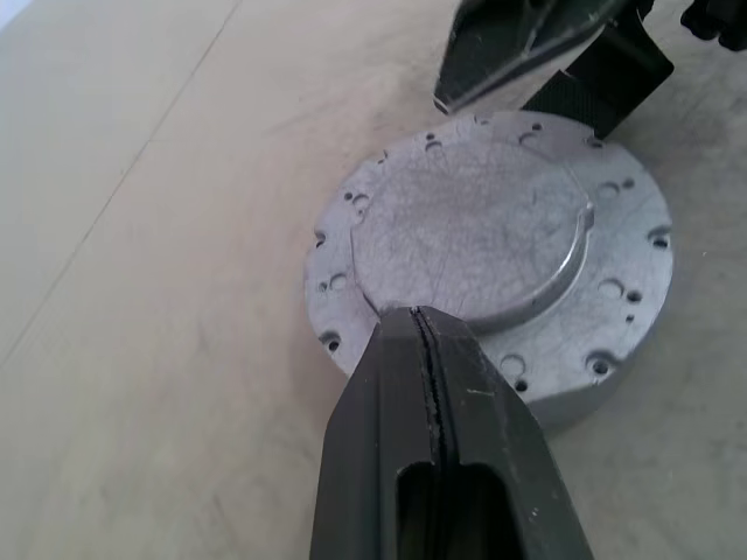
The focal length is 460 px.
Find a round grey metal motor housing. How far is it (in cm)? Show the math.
Position in the image: (517, 224)
Edge pixels: (324, 212), (663, 300)
Size in pixels = sqrt((663 - 324)^2 + (300 - 212)^2) = 350 px
Actual size ≈ 9.7 cm
Depth = focal length * actual size / size in pixels = 460 * 9.7 / 350 = 12.7 cm
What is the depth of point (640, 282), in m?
0.106
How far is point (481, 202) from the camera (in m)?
0.123
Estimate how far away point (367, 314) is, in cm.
12.0
